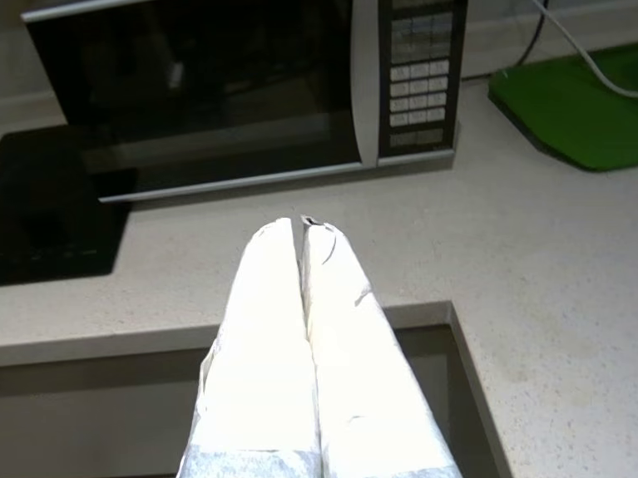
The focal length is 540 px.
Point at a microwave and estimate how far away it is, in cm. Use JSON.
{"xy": [240, 77], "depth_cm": 63.3}
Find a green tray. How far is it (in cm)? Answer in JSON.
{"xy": [610, 131], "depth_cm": 72.4}
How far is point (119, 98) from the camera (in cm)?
65.1
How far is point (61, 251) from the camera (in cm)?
72.6
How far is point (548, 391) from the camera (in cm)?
47.9
